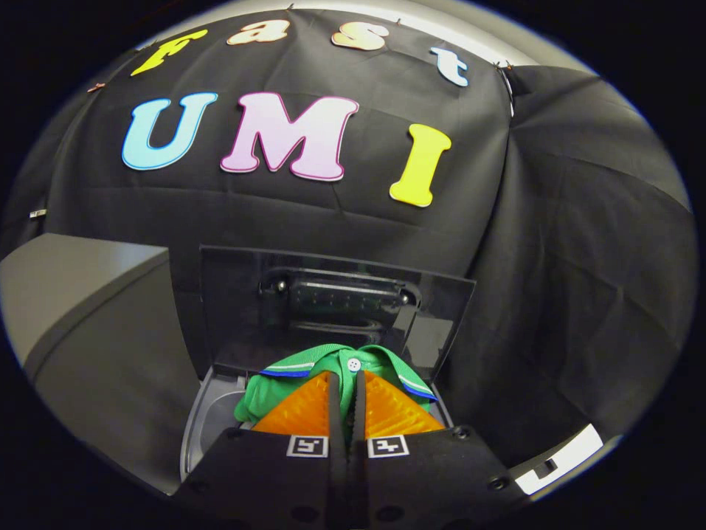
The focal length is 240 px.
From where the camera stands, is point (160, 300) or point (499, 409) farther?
point (499, 409)

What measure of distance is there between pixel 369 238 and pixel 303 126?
0.457 meters

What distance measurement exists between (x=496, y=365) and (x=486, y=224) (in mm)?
629

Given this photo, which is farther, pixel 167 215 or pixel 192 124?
pixel 167 215

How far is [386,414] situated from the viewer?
3.29 inches

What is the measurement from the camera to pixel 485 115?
0.653 m

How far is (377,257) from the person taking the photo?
30.93 inches

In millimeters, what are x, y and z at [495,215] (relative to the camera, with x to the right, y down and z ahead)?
(555, -222, 788)

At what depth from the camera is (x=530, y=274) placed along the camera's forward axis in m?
0.646

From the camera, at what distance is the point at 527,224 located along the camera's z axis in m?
0.667

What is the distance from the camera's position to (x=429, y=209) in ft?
2.476

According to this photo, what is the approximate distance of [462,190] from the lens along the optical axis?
0.748m

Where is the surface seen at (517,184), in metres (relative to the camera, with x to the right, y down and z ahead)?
(0.633, -0.361, 0.698)

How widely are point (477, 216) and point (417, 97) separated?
55.9 centimetres

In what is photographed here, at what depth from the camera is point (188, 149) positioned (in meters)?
0.507

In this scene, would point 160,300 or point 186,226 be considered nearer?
point 160,300

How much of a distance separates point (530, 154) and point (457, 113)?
0.343 m
